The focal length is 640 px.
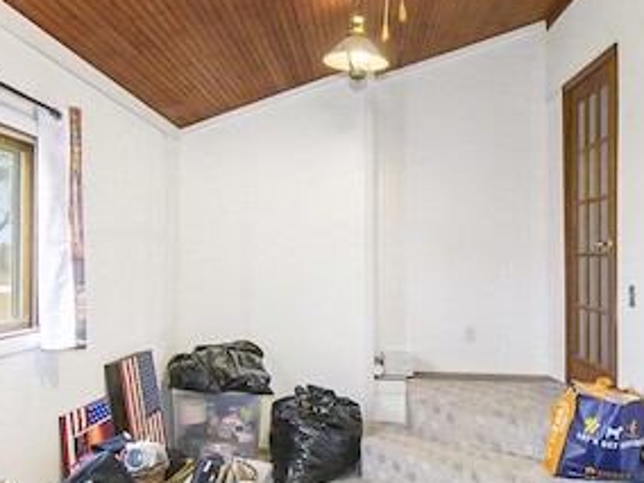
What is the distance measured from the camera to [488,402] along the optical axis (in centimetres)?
392

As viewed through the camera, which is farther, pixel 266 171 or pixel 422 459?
pixel 266 171

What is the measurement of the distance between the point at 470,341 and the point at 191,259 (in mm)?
2172

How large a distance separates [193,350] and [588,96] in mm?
3119

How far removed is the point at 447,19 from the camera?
13.2ft

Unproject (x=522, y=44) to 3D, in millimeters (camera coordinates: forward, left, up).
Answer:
(4693, -1523, 1493)

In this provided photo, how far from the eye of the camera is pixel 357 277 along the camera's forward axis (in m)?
4.67

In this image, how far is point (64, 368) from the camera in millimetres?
3101

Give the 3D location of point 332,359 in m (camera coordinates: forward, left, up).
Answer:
(4.70, -0.09, -0.86)

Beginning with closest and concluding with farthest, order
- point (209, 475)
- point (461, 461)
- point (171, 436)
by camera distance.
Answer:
point (209, 475) < point (461, 461) < point (171, 436)

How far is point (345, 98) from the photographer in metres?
4.73

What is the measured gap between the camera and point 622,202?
3265 millimetres

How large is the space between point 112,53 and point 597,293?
301 cm

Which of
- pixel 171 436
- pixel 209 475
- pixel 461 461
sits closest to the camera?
pixel 209 475

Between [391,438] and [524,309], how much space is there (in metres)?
1.43

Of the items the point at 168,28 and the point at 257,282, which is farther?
the point at 257,282

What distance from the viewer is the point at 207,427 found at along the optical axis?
4.22m

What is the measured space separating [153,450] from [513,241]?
2904 mm

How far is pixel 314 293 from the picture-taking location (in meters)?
4.73

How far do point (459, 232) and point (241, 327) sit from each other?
1.78 metres

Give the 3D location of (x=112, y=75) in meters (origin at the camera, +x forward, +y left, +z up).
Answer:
(3.55, 1.15, 0.92)

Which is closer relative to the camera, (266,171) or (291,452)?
(291,452)

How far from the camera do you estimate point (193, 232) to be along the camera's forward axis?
15.9 ft
